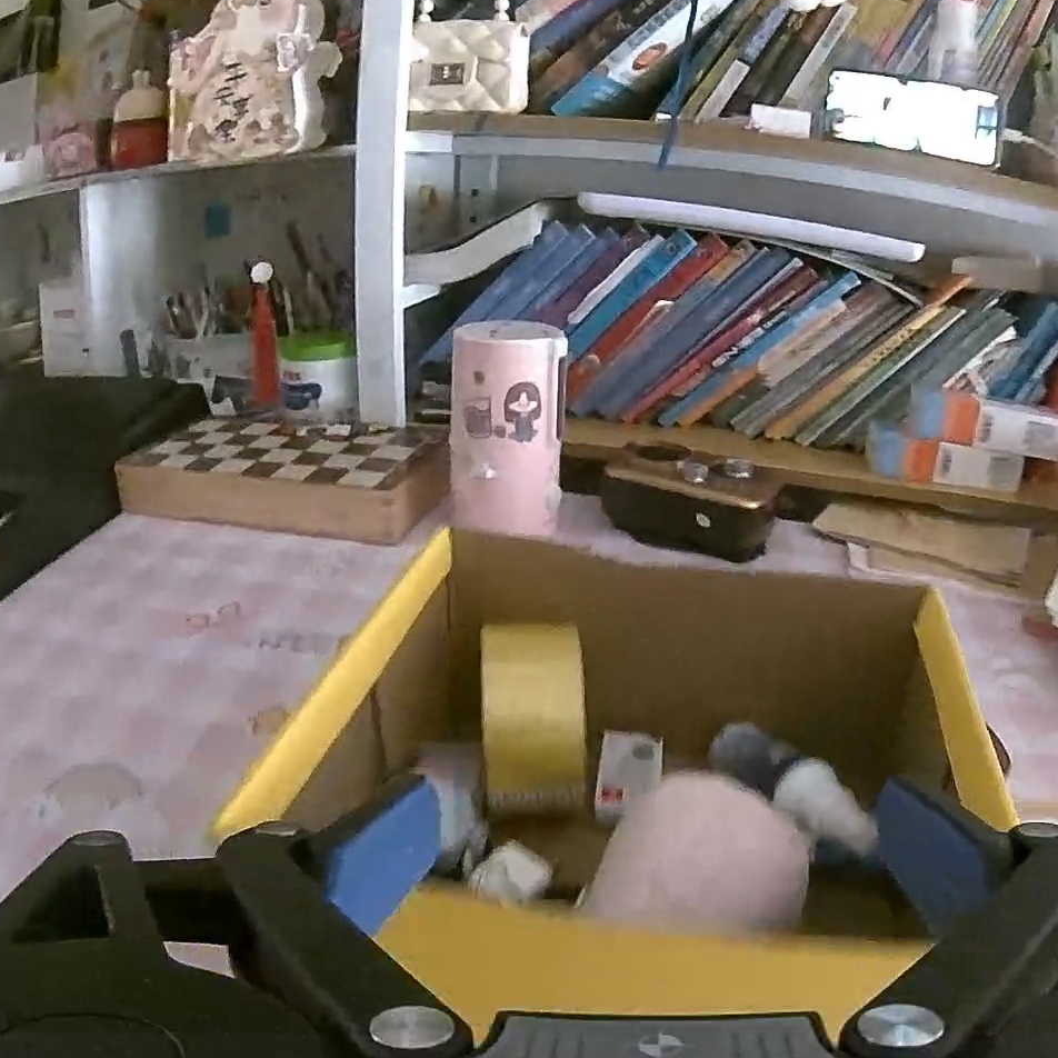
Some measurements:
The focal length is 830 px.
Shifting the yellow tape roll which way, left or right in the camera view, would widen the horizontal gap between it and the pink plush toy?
Left
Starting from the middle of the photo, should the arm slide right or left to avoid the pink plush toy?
Left
